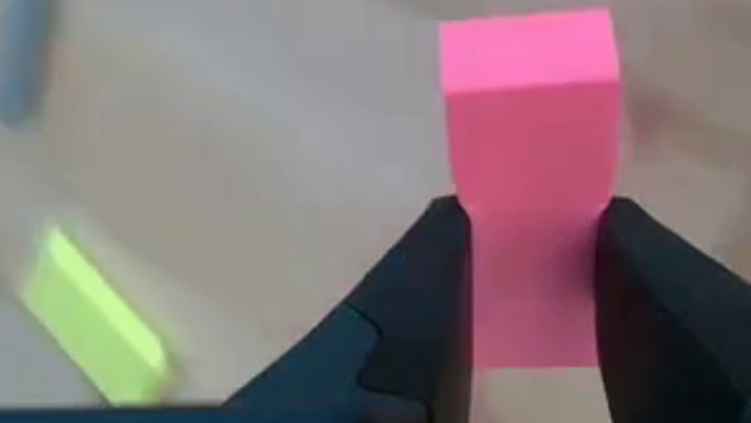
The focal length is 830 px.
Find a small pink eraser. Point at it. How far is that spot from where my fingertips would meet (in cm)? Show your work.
Where the fingertips would meet: pixel (541, 234), depth ≈ 10.9 cm
Small pink eraser: pixel (528, 105), depth ≈ 9.4 cm
Forward = object depth - fingertip depth = 9.4 - 10.9 = -1.5 cm
Right of the fingertips ≈ -0.3 cm
Down from the fingertips ≈ -1.7 cm
Straight-line distance = √(forward² + right² + down²) = √((-1.5)² + (-0.3)² + (-1.7)²) = 2.3 cm
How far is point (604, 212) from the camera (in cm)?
10.0
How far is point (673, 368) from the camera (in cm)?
7.1
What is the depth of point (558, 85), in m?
0.093
